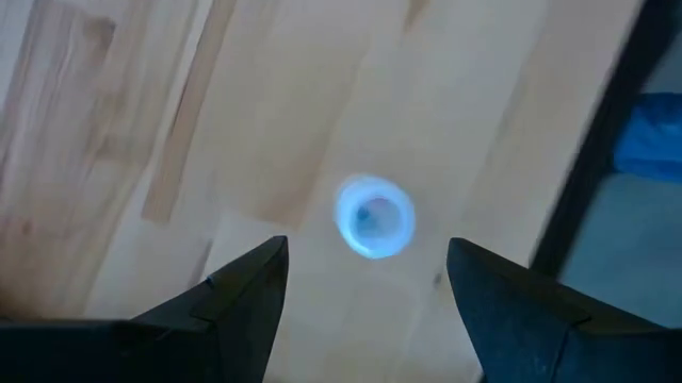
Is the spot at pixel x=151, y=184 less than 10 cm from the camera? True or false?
False.
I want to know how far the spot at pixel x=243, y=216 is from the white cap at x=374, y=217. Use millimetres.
About 82 mm.
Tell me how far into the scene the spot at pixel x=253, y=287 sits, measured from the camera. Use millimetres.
About 73 mm.
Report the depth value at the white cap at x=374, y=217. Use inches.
About 8.6 in.
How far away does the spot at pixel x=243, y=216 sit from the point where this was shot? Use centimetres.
About 21.6 cm.
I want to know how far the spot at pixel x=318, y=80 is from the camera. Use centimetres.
About 20.9 cm.
